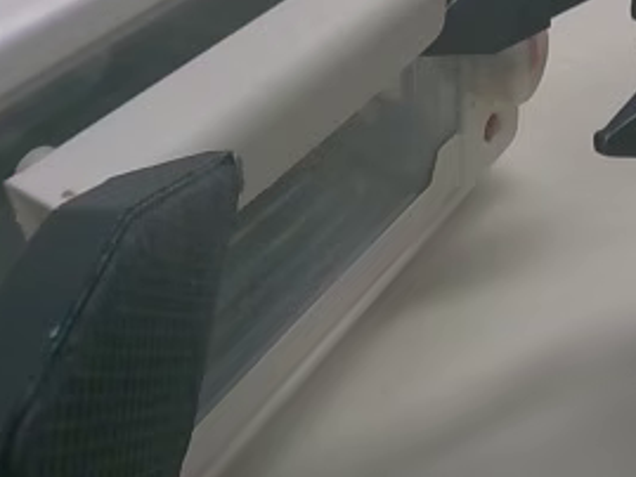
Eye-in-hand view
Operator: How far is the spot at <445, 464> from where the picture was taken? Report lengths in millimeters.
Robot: Approximately 316 millimeters
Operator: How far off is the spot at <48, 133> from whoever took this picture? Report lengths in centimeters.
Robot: Approximately 21.0 centimeters
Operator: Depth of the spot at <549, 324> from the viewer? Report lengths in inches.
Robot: Approximately 13.9 inches
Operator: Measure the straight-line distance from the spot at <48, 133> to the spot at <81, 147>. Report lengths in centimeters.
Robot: Approximately 3.0 centimeters
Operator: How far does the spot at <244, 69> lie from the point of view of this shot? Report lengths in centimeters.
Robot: Approximately 20.4 centimeters
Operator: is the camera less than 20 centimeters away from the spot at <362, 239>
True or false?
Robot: False
